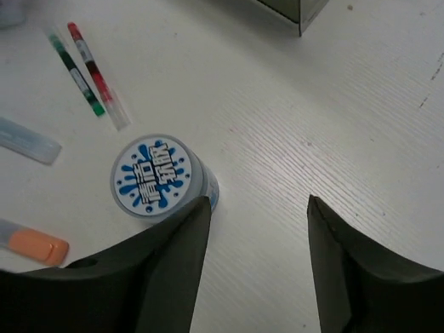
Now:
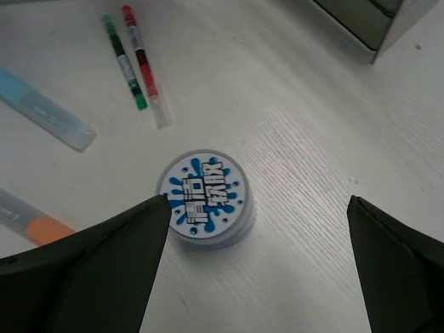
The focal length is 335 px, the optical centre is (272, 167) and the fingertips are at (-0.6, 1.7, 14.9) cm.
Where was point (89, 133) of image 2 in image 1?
[54, 146]
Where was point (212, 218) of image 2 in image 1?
[164, 195]
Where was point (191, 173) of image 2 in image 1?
[140, 158]
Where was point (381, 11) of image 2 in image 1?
out of view
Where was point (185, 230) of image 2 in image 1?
[141, 210]
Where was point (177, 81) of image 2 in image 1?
[128, 83]
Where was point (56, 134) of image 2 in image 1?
[24, 153]
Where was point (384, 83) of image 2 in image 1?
[320, 49]
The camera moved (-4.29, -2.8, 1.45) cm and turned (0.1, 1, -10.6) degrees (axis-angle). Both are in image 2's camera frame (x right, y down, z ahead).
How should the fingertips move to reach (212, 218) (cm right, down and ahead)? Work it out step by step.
Same point in image 1: (164, 195)
Lens distortion: small
With the camera's turn undone = (164, 195) rotated by (-0.1, -1, 10.6) degrees = (154, 175)
Disparity in x = 154 − 212 = -58 px
Pixels from centre = 154 − 272 = -118 px
Depth = (focal length × move right − pixels from centre × move ahead) ÷ disparity = (335 × (-4.29) − (-118) × 1.45) ÷ (-58) = (-1437.15 − (-171.1)) ÷ (-58) = -1266.05 ÷ (-58) = 21.8 cm
Right of the camera = (x − centre x) × depth ÷ focal length = (212 − 272) × 21.8 ÷ 335 = -3.9 cm
Down from the camera = (y − centre y) × depth ÷ focal length = (218 − 167) × 21.8 ÷ 335 = 3.3 cm
From the fingertips = (right, down, depth) − fingertips = (-3.9, 3.3, 21.8) − (-0.6, 1.7, 14.9) = (-3.3, 1.6, 6.9) cm
Would closing now pinch that exact spot? no
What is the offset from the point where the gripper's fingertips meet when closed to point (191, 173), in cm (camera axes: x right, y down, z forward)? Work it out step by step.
Same point in image 1: (140, 158)
Lens distortion: small
With the camera's turn undone = (140, 158) rotated by (-0.1, -1, 10.6) degrees = (137, 134)
Disparity in x = 137 − 191 = -54 px
Pixels from centre = 137 − 272 = -135 px
Depth = (focal length × move right − pixels from centre × move ahead) ÷ disparity = (335 × (-4.29) − (-135) × 1.45) ÷ (-54) = (-1437.15 − (-195.75)) ÷ (-54) = -1241.4 ÷ (-54) = 23.0 cm
Right of the camera = (x − centre x) × depth ÷ focal length = (191 − 272) × 23.0 ÷ 335 = -5.6 cm
Down from the camera = (y − centre y) × depth ÷ focal length = (173 − 167) × 23.0 ÷ 335 = 0.4 cm
From the fingertips = (right, down, depth) − fingertips = (-5.6, 0.4, 23.0) − (-0.6, 1.7, 14.9) = (-5.0, -1.3, 8.1) cm
Would closing now pinch that exact spot? no
